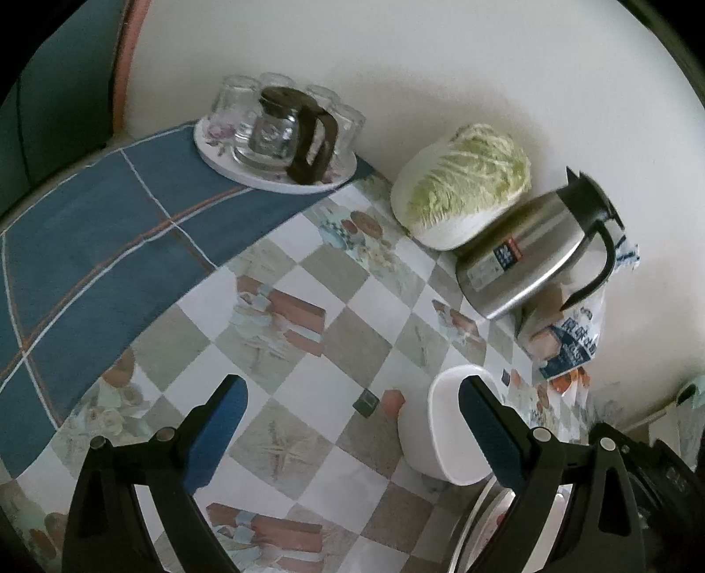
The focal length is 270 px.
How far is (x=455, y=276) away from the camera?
1.361 ft

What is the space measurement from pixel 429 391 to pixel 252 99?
1.287 feet

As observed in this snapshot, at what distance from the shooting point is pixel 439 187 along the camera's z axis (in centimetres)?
30.4

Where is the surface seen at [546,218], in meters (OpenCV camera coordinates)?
(0.261, -0.113, 0.281)

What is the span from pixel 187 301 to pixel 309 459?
0.553 feet

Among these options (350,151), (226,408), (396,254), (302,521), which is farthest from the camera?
(350,151)

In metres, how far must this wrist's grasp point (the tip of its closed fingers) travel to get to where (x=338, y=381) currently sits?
0.114

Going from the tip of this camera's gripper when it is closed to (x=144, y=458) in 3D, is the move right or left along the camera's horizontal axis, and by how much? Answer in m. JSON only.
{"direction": "left", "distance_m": 0.060}

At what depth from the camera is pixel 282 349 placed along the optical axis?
228 millimetres

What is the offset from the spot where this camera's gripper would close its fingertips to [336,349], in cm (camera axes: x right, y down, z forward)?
(-1.4, 0.9, 12.2)

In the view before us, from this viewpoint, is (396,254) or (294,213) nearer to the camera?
(294,213)

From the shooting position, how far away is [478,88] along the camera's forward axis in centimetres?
29.2

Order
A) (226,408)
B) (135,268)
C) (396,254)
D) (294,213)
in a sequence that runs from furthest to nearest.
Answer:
1. (396,254)
2. (294,213)
3. (135,268)
4. (226,408)

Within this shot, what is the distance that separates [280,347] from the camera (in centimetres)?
22.8

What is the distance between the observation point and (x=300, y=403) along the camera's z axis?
0.212m

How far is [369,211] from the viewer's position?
38.5 cm

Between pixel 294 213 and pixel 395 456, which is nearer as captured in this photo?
pixel 395 456

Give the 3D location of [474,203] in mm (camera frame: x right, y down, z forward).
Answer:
(154, -124, 300)

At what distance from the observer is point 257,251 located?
26.4 cm

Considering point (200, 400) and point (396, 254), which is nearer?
point (200, 400)

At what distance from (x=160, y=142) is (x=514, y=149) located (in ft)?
1.631

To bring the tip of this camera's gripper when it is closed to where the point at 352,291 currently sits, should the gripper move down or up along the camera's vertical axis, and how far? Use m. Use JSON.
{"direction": "up", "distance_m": 0.047}

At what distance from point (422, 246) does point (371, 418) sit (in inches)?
10.88

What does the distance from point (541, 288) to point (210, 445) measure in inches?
17.39

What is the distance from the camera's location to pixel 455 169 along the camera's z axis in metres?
0.285

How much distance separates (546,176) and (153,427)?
58.3cm

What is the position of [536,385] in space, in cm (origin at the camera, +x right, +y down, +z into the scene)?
(32.9, 14.7, 38.4)
